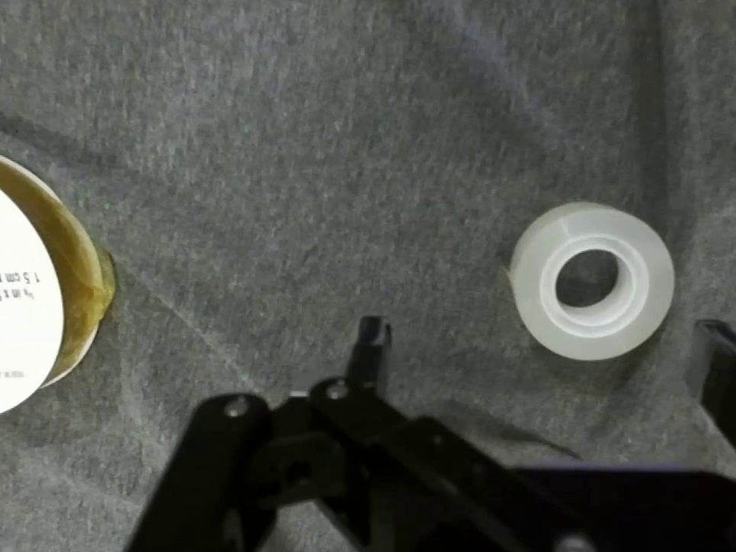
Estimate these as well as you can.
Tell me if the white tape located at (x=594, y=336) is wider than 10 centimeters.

nope

